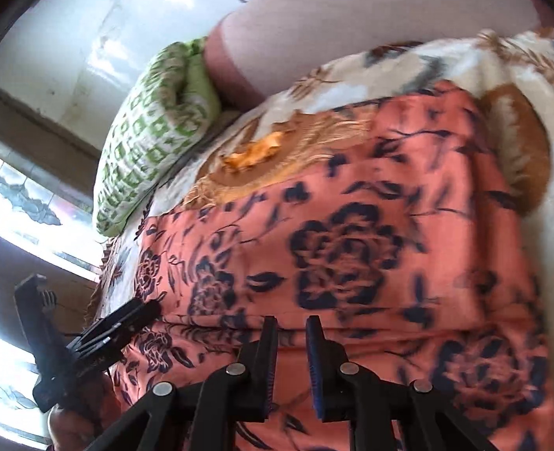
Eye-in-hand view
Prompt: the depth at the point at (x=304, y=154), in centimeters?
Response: approx. 24.1 cm

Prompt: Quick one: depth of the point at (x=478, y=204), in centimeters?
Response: approx. 9.9 cm

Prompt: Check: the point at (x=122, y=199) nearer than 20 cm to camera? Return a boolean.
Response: false

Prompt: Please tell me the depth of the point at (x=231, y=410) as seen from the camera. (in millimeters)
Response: approx. 55 mm

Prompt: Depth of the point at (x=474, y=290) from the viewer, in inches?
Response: approx. 3.4 in

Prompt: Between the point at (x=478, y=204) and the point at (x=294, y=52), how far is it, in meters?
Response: approx. 0.409 m

